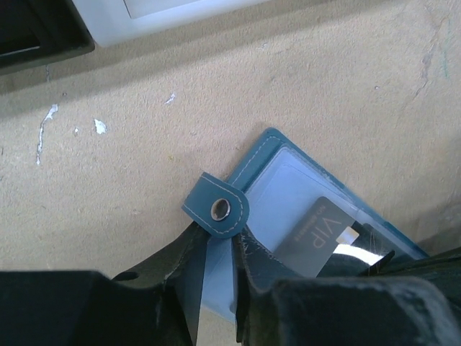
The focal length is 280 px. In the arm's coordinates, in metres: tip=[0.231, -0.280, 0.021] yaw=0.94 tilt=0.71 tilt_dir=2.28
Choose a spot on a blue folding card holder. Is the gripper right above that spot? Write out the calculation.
Blue folding card holder: at (318, 227)
Where the gripper would land: (216, 218)
Error right in the image ≈ 0.056 m
Error up in the image ≈ -0.005 m
Image right, in the arm's axes = (cos(yaw), sin(yaw)) = (cos(0.94), sin(0.94)) = (0.590, 0.808)
Image up, in the arm's axes = (-sin(yaw), cos(yaw)) = (-0.808, 0.590)
Move = error right × image right + error up × image up = 0.056 × (0.590, 0.808) + (-0.005) × (-0.808, 0.590) = (0.037, 0.042) m
Goal = tip + move = (0.231, -0.280) + (0.037, 0.042) = (0.268, -0.238) m
Distance to move = √(0.037² + 0.042²) = 0.056 m
Lined up (within 0.02 m)? 0.056 ≥ 0.02, so no
